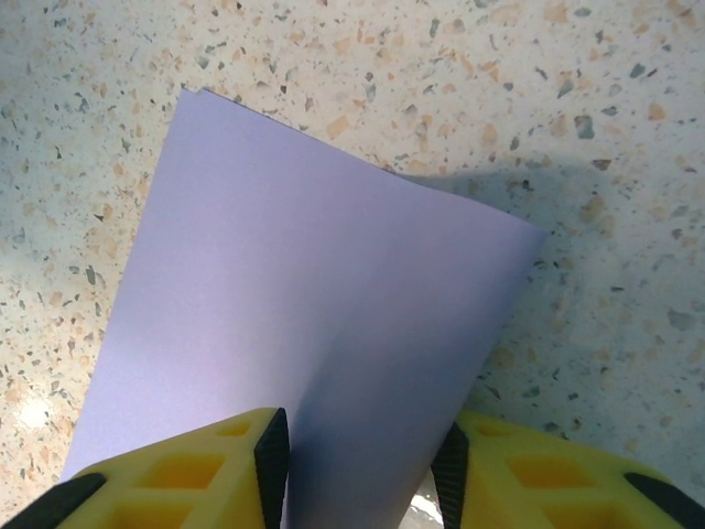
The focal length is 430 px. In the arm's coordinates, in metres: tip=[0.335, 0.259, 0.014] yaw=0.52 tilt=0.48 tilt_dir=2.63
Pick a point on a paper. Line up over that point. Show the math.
Paper: at (328, 289)
Spot straight below the gripper: (360, 429)
Gap right in the picture ≈ -0.007 m
Gap up in the picture ≈ 0.030 m
Picture right, in the arm's axes = (cos(yaw), sin(yaw)) = (cos(0.52), sin(0.52)) = (0.868, 0.497)
Picture up, in the arm's axes = (-sin(yaw), cos(yaw)) = (-0.497, 0.868)
Move = gap right × picture right + gap up × picture up = -0.007 × (0.868, 0.497) + 0.030 × (-0.497, 0.868) = (-0.021, 0.023) m
New position = tip + move = (0.335, 0.259) + (-0.021, 0.023) = (0.314, 0.282) m
Distance to move = √((-0.021)² + 0.023²) = 0.031 m
Lined up to begin with (within 0.02 m)? 0.031 ≥ 0.02, so no
